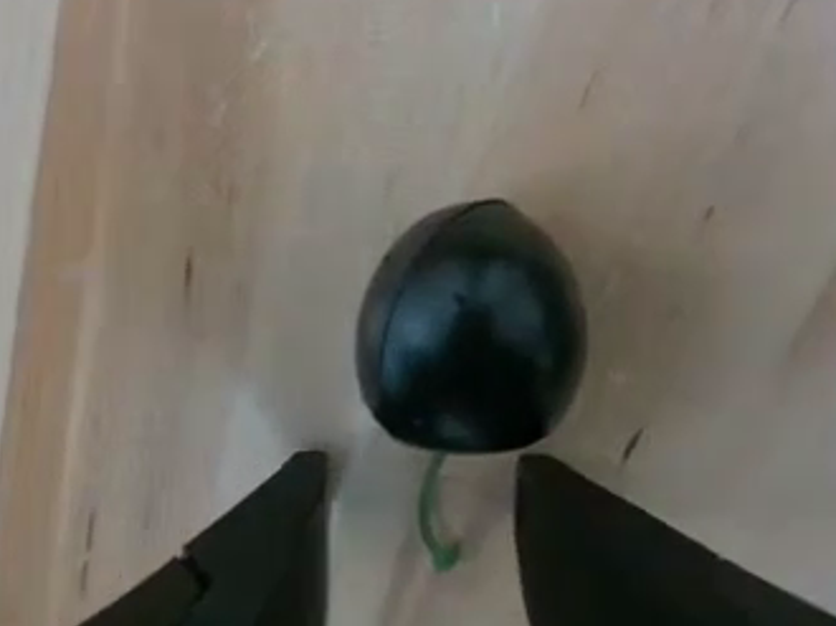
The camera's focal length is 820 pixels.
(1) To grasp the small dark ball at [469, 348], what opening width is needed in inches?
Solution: 1.0 inches
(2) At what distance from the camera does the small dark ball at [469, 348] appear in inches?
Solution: 3.4 inches
